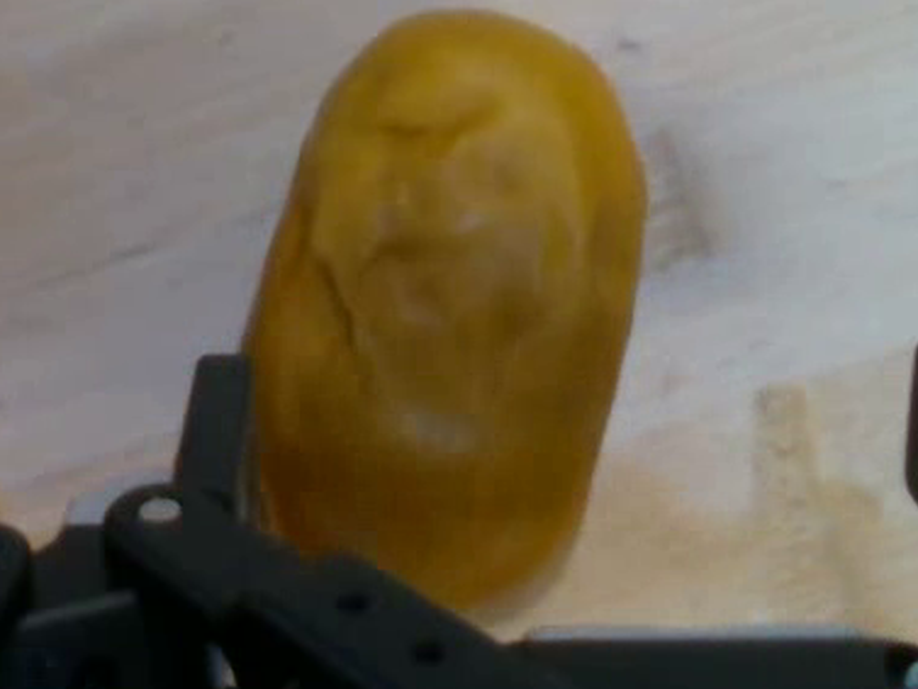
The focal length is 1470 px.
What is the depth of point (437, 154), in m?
0.202
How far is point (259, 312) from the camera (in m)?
0.210
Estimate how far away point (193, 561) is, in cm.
11.9
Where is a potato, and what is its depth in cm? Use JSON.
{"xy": [446, 286], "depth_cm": 19.7}
